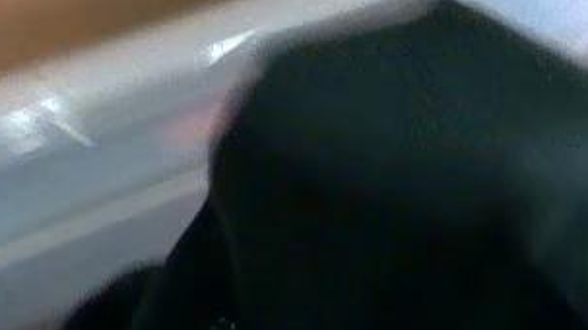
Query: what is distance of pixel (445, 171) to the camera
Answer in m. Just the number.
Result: 0.089
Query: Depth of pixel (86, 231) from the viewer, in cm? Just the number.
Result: 22.3
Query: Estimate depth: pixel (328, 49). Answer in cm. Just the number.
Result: 9.6
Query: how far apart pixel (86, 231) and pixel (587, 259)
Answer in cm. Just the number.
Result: 17.5
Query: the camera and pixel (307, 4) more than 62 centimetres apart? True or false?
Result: false
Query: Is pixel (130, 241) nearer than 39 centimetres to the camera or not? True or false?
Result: true
